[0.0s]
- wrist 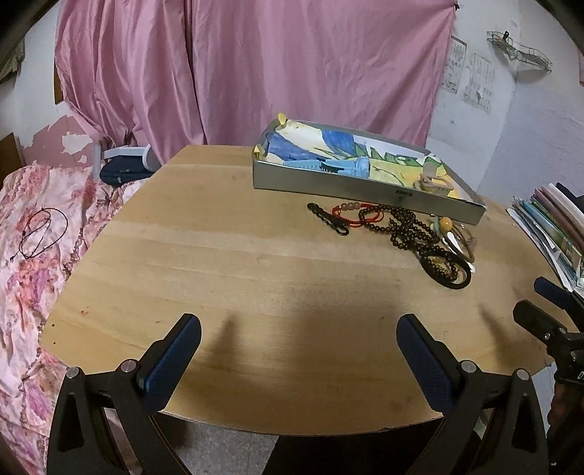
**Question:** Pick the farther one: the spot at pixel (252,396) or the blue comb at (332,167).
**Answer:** The blue comb at (332,167).

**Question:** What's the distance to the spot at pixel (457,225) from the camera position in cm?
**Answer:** Approx. 27.5 cm.

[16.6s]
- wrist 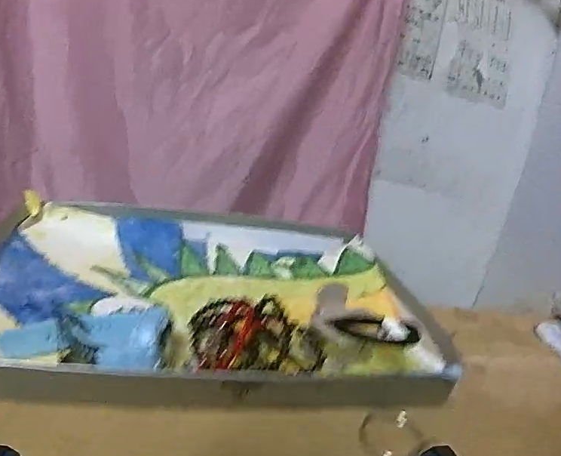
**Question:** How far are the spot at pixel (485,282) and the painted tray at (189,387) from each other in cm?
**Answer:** Approx. 118.4 cm.

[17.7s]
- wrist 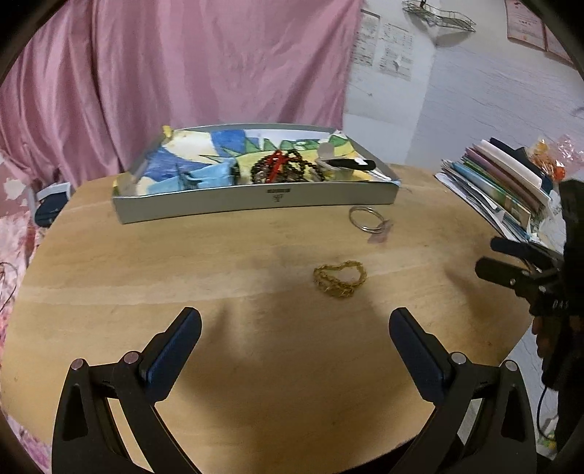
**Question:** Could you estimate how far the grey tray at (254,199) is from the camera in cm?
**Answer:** Approx. 22.3 cm.

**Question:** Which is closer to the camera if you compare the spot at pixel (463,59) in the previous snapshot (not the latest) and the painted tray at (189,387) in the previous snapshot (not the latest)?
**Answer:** The painted tray at (189,387) in the previous snapshot (not the latest).

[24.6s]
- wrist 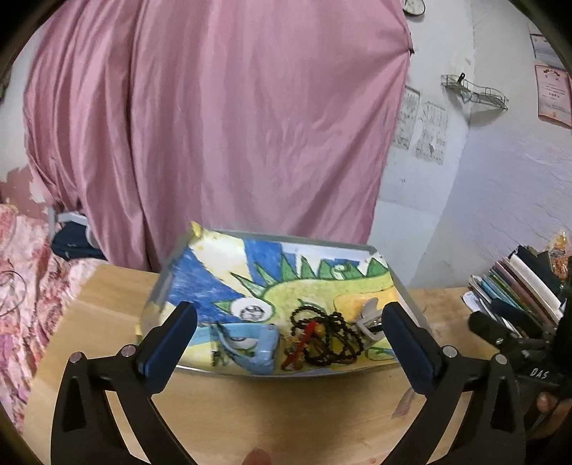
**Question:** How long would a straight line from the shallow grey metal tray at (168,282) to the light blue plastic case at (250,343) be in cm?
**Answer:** Approx. 13.7 cm.

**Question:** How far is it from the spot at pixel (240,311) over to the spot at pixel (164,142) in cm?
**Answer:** Approx. 65.3 cm.

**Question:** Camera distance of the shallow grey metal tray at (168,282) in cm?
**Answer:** Approx. 26.1 cm.

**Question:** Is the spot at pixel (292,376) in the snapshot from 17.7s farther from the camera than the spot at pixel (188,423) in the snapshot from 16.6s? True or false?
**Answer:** False.

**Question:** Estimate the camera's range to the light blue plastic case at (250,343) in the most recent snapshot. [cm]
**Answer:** Approx. 22.9 cm.

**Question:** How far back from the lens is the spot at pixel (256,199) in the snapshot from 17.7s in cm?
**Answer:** Approx. 22.4 cm.

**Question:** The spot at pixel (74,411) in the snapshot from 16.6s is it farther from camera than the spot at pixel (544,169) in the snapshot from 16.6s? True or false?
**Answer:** False.

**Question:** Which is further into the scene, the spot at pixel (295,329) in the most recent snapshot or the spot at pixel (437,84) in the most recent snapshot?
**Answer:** The spot at pixel (437,84) in the most recent snapshot.

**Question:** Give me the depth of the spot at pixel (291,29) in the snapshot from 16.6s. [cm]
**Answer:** Approx. 81.6 cm.

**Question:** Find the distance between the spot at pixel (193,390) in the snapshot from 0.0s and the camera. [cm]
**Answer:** Approx. 10.5 cm.

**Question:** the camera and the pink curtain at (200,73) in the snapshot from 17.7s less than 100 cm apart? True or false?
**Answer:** True.

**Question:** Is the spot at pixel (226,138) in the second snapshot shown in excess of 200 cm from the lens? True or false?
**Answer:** False.

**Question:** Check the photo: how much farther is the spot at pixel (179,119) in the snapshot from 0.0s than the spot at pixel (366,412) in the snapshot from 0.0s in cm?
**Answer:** Approx. 56.6 cm.

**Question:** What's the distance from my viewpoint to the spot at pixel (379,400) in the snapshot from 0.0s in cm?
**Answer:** Approx. 11.0 cm.

